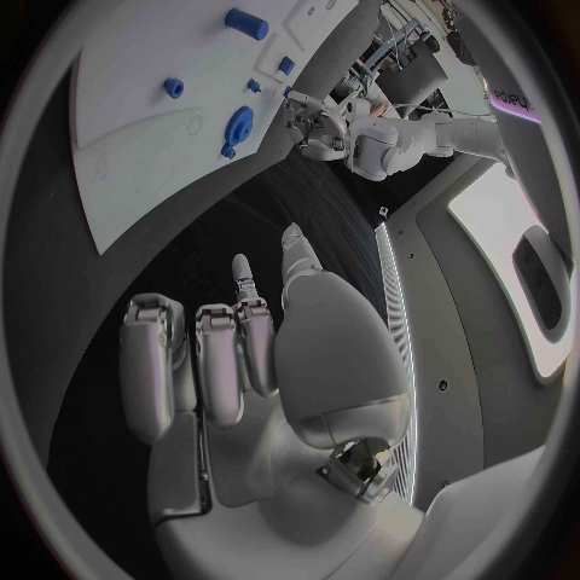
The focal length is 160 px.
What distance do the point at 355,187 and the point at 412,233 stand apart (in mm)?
1178

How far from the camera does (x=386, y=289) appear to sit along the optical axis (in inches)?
72.98

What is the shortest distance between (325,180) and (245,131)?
81.16 inches

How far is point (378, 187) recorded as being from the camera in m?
2.379

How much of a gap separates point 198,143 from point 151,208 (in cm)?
9.4

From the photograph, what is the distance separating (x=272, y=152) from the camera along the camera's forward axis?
1.641 ft

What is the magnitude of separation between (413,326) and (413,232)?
1.249 meters

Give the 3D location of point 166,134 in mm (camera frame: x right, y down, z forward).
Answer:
(-124, -129, 112)

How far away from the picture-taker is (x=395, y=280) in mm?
1770

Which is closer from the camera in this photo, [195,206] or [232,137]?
[232,137]

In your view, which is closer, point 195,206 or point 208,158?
point 208,158

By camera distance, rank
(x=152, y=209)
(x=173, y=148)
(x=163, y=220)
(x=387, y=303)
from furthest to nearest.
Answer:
(x=387, y=303) → (x=163, y=220) → (x=152, y=209) → (x=173, y=148)

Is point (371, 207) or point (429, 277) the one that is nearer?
point (429, 277)

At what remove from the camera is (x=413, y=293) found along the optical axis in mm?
1451

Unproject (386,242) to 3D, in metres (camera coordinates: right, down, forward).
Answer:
(1.655, -0.631, 2.349)

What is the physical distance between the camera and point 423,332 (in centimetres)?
115.1

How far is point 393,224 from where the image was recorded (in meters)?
2.382

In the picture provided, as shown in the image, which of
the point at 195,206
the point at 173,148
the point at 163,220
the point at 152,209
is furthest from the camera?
the point at 195,206

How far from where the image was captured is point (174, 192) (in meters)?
0.188

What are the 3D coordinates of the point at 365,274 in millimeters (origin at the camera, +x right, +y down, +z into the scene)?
(858, -130, 1628)

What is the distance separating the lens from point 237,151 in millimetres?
285

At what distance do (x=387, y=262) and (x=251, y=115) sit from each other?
7.967 feet

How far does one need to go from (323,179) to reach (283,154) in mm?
1544
